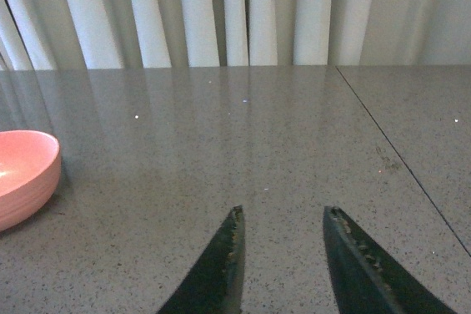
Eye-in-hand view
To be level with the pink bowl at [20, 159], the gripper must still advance 233 millimetres.
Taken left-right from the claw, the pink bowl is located 263 millimetres to the left.
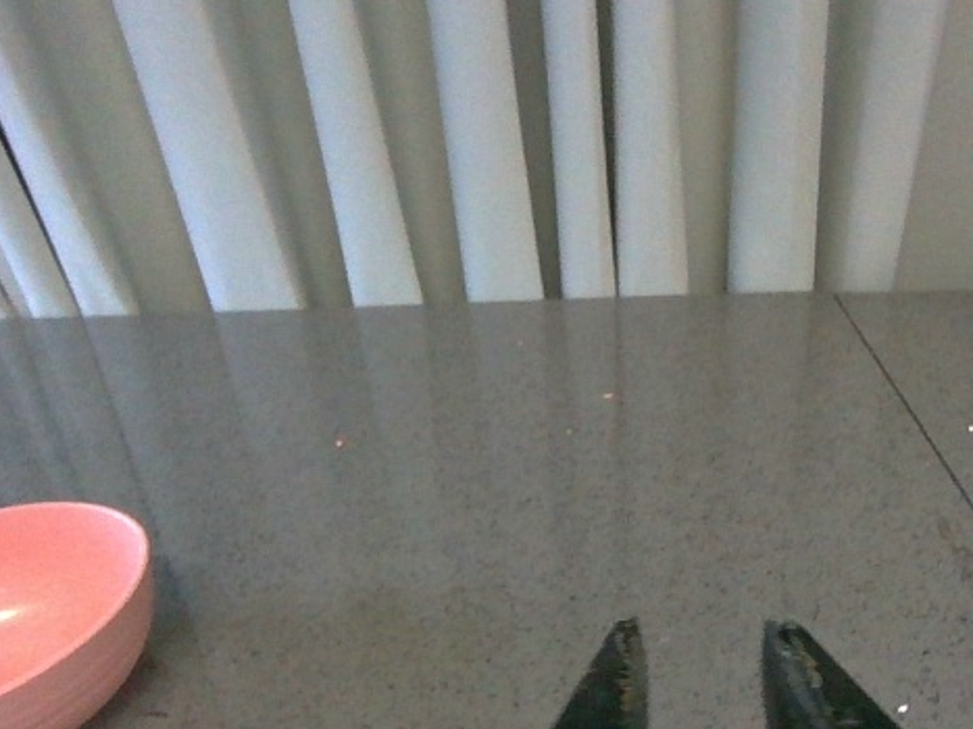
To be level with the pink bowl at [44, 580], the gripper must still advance 219 millimetres.
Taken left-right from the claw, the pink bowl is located 265 millimetres to the left.
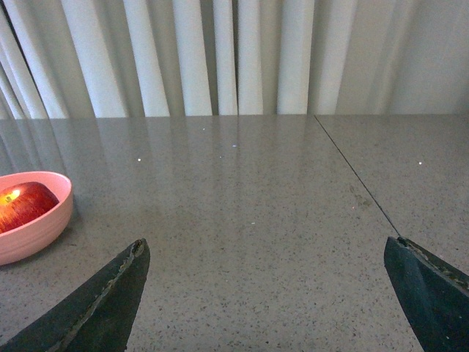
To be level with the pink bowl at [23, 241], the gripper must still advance 131 millimetres.
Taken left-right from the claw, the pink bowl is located 209 millimetres to the left.
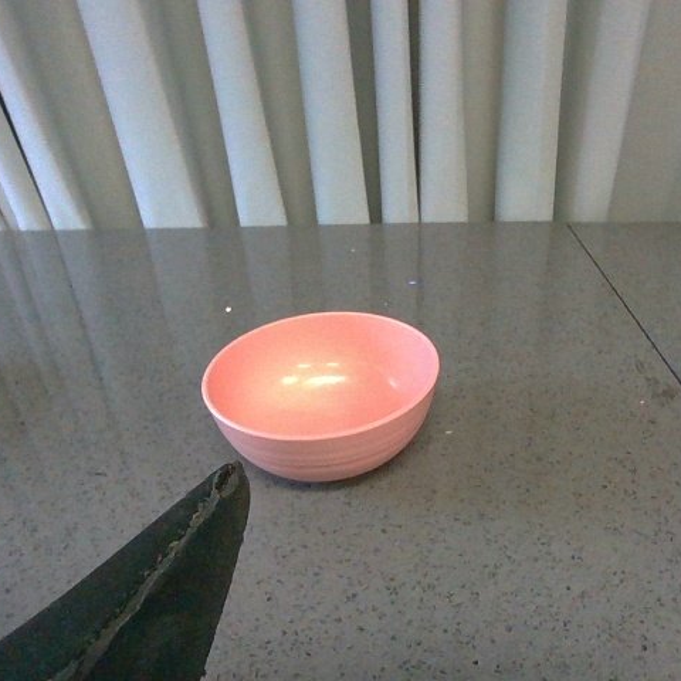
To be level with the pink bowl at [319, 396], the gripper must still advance 236 millimetres.
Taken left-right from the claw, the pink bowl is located 72 millimetres to the left.
